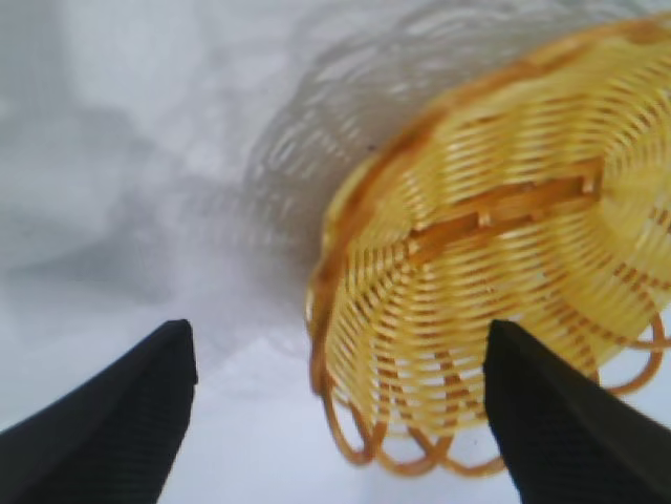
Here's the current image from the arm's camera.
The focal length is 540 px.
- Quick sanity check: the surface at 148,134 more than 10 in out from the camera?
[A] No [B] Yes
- A
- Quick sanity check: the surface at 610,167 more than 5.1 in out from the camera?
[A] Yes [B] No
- A
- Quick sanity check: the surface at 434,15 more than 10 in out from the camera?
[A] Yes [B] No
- B
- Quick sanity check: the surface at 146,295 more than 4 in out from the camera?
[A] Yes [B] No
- A
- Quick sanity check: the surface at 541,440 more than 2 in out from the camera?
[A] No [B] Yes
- B
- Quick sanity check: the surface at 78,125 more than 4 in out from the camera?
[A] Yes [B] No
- A
